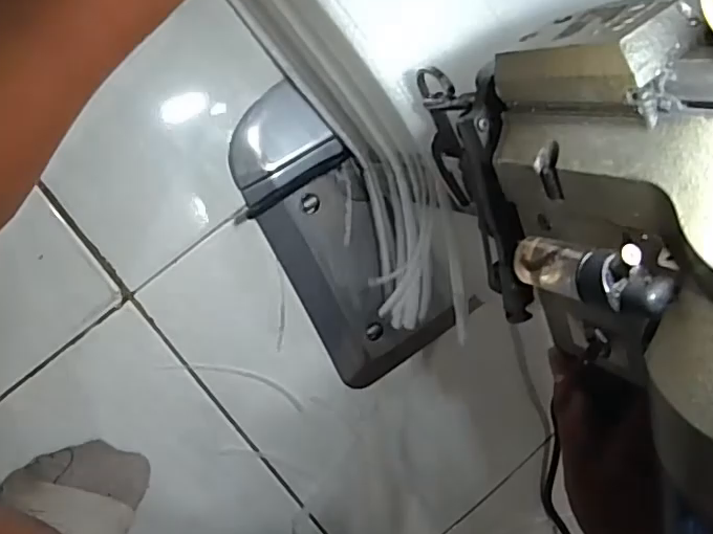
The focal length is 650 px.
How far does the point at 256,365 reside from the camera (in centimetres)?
50.9

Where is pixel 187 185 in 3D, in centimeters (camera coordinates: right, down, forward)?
(-12.2, -6.0, 45.9)

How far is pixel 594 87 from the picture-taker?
0.226m

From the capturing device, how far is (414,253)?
458mm

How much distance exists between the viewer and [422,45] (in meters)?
0.370

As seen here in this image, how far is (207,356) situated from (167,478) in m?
0.112

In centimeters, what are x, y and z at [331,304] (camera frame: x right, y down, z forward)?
(-2.1, 3.1, 52.7)

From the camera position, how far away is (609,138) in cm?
23.0

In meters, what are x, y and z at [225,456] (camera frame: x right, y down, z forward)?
(-0.105, 0.159, 0.514)

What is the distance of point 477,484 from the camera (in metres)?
0.648

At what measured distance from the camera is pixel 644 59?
207 millimetres

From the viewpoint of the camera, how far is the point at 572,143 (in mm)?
246

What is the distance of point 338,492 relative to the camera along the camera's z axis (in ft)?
1.853

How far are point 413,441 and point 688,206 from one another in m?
0.443
